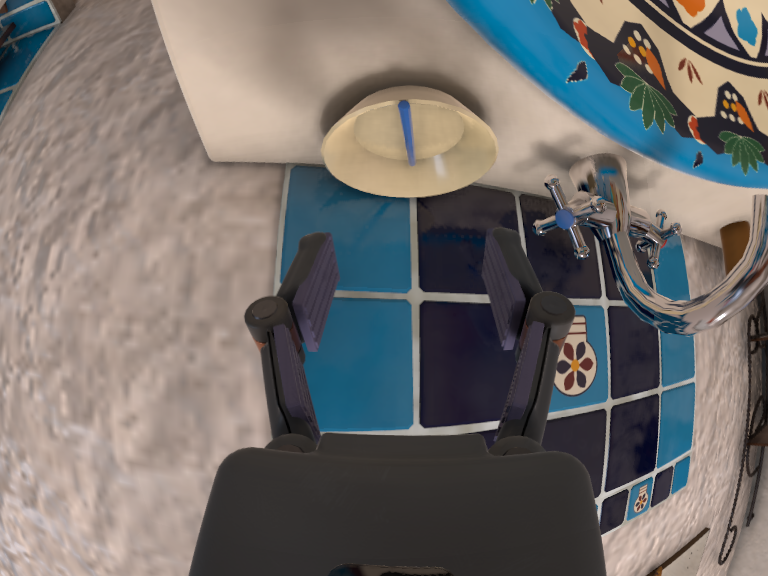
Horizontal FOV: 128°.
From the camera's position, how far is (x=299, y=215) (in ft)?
0.806

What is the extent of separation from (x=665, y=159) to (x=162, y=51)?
0.483 meters

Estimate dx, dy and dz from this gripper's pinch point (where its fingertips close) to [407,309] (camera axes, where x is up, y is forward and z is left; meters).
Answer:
(-0.023, 0.113, -0.007)

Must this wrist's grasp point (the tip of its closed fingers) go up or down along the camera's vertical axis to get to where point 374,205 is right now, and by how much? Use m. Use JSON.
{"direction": "up", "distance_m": 0.056}

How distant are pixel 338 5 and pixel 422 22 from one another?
0.040 m

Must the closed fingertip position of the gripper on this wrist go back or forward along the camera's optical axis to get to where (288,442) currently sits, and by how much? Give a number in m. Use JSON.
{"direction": "back", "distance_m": 0.067}

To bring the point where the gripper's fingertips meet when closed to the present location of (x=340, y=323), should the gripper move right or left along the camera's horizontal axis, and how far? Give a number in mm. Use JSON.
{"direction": "left", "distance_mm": 40}

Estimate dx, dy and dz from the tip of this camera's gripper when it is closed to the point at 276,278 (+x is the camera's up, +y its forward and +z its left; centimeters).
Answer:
(-0.1, 9.9, 8.6)

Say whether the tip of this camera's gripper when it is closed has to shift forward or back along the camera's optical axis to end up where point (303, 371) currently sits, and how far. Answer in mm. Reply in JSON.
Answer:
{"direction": "back", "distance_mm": 27}

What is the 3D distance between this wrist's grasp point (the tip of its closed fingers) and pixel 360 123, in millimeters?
121

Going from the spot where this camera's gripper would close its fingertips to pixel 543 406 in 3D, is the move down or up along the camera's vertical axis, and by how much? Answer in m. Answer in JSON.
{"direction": "down", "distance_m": 0.038}

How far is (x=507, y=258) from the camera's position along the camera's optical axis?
0.378 feet

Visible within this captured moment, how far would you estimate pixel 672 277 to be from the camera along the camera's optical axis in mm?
332

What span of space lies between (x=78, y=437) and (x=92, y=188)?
210 mm

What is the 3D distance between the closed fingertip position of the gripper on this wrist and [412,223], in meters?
0.137

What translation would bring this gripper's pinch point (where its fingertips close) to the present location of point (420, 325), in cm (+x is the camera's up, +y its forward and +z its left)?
(-3.5, 11.4, -1.6)

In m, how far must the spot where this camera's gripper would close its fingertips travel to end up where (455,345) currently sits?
0.134

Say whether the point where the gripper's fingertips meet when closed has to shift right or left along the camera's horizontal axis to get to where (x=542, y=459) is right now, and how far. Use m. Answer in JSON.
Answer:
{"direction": "right", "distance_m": 0.017}

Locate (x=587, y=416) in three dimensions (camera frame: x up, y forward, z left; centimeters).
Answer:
(-11.9, 26.6, -18.9)

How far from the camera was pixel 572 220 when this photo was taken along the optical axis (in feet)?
0.666
